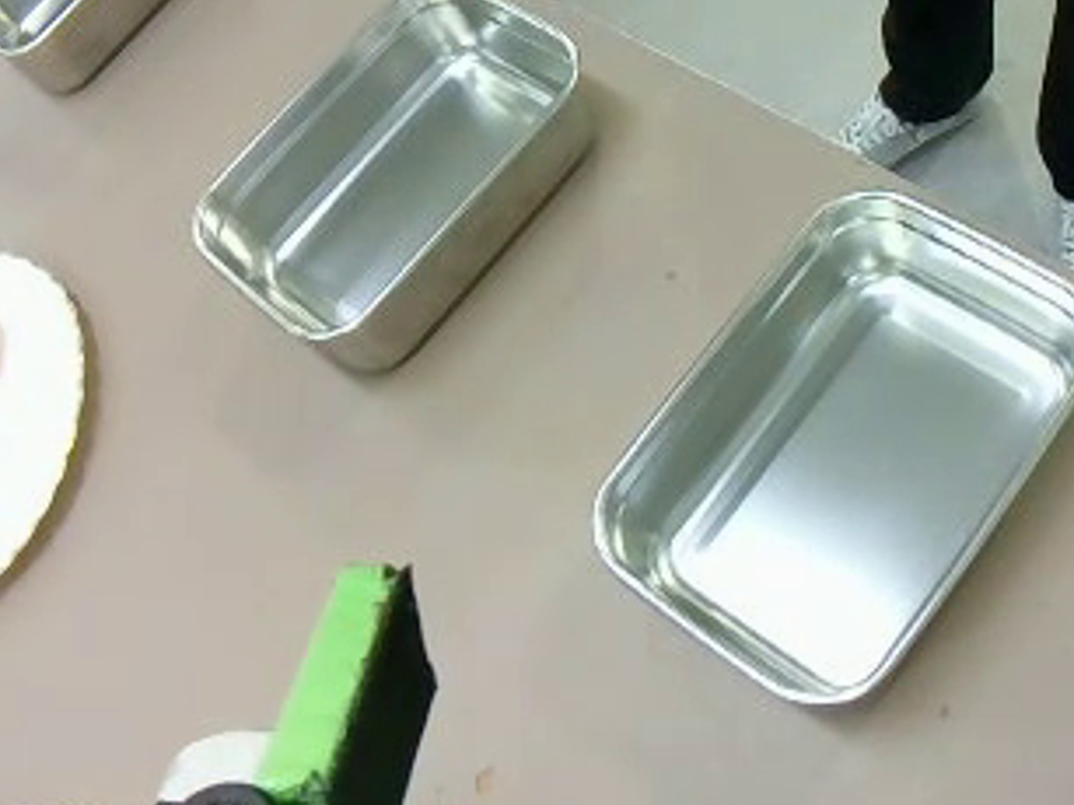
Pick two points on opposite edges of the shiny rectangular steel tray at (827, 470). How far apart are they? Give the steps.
True size: about 19.1 cm
Edge pixels: (704, 638), (992, 241)
Size in the image = sqrt((992 - 704)^2 + (638 - 241)^2) = 490 px
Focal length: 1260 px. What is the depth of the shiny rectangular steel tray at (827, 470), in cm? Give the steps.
Distance from the camera = focal length * true size / size in the image = 1260 * 19.1 / 490 = 49.1 cm
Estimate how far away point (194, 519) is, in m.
0.556
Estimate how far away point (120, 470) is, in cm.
57.9
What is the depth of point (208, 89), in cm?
70.1
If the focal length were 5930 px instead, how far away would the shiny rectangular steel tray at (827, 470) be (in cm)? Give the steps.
Distance from the camera = focal length * true size / size in the image = 5930 * 19.1 / 490 = 231.1 cm
